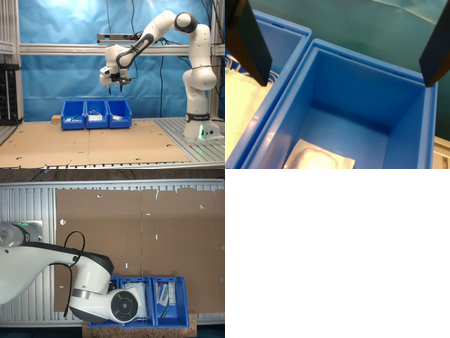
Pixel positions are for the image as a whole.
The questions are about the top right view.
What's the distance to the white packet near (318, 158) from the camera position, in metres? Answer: 0.271 m
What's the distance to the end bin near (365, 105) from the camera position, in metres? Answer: 0.331 m
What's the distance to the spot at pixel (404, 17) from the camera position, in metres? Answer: 0.331 m
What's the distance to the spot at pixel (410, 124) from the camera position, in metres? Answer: 0.264 m
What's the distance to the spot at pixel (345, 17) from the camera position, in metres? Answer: 0.366 m
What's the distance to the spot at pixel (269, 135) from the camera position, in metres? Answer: 0.202 m
